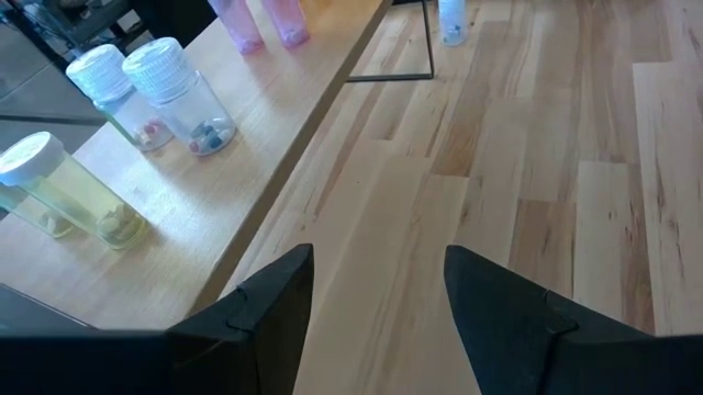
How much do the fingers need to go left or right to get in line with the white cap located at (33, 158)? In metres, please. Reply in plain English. Roughly 0.142 meters left.
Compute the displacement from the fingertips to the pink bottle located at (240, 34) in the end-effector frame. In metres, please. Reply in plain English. Travel 0.103 meters left, 0.084 meters up and 0.219 meters forward.
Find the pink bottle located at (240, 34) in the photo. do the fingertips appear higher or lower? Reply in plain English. In the photo, the fingertips appear lower than the pink bottle located at (240, 34).
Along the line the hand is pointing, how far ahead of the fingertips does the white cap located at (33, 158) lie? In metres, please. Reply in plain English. Around 0.045 meters forward.
